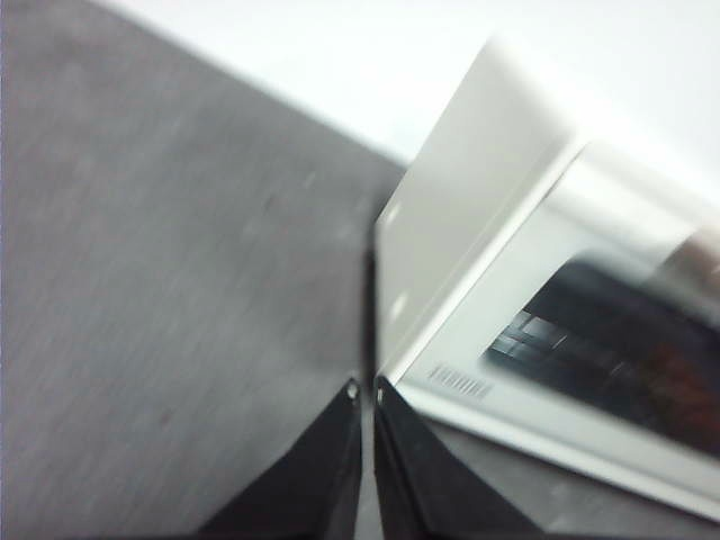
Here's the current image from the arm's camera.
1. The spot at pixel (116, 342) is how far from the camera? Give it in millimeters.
The camera is 275 mm from the spot at pixel (116, 342).
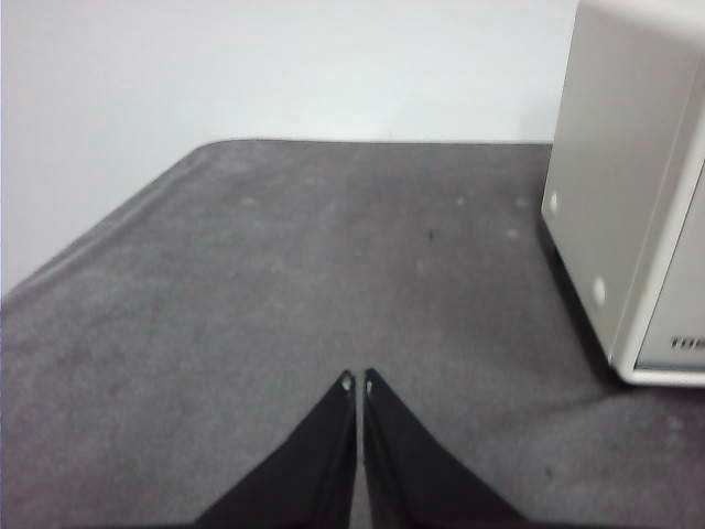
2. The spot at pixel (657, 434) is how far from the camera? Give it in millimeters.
The camera is 276 mm from the spot at pixel (657, 434).
